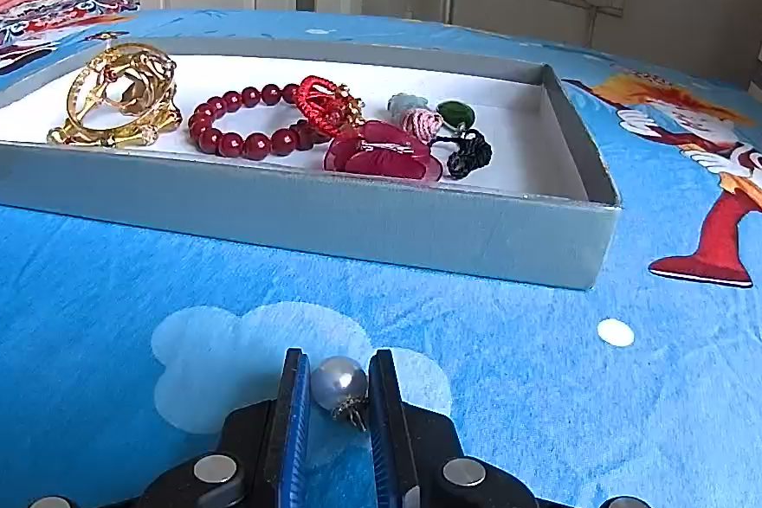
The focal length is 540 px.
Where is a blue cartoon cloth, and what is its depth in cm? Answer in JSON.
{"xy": [739, 379], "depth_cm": 13.0}
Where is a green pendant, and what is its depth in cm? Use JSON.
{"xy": [464, 118], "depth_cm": 27.0}
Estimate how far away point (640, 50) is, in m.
0.71
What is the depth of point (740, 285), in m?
0.17
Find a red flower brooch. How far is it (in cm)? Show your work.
Pixel: (373, 149)
Edge pixels: (330, 143), (432, 155)
Size in the image = √((432 − 330)² + (155 − 143)²) = 103 px
True size ≈ 3.9 cm
Depth = focal length × true size ÷ size in the image = 540 × 3.9 ÷ 103 = 20.4 cm
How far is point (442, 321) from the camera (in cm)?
15.6
